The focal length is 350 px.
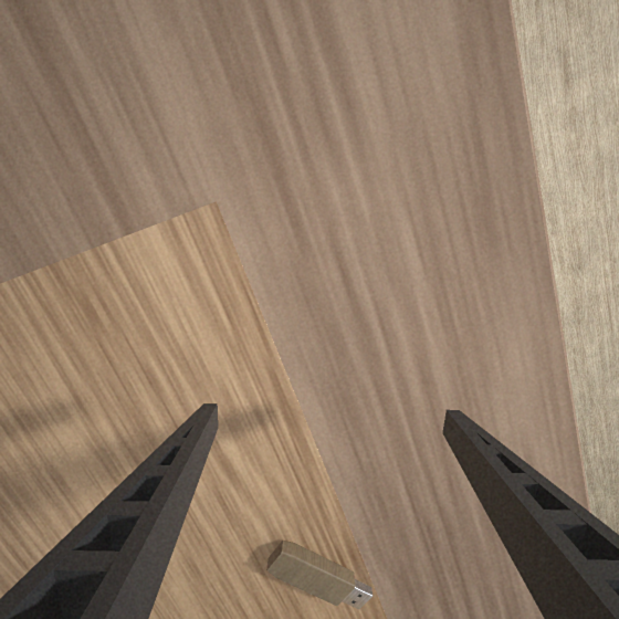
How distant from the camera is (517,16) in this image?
855 mm

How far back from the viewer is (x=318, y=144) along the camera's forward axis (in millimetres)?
118

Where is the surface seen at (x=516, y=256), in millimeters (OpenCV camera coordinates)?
(75, -19, 128)

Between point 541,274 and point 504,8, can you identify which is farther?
point 541,274

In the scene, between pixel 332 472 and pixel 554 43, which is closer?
pixel 332 472

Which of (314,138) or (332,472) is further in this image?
(332,472)

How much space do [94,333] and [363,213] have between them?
11.5 centimetres

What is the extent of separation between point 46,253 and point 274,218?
0.087 m

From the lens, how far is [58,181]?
12.4 centimetres

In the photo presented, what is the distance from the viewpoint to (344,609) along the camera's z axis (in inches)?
7.30

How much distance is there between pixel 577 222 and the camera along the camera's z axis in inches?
39.26

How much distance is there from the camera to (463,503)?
6.40 inches

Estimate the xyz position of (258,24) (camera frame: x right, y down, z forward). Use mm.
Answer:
(-16, -88, 108)

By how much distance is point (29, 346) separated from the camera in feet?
0.471

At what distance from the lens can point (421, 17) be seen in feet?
0.350

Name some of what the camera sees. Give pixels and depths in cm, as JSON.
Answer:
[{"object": "USB stick", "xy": [317, 575], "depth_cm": 16.8}]

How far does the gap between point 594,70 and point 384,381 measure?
3.911 ft

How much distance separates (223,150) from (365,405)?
4.40 inches
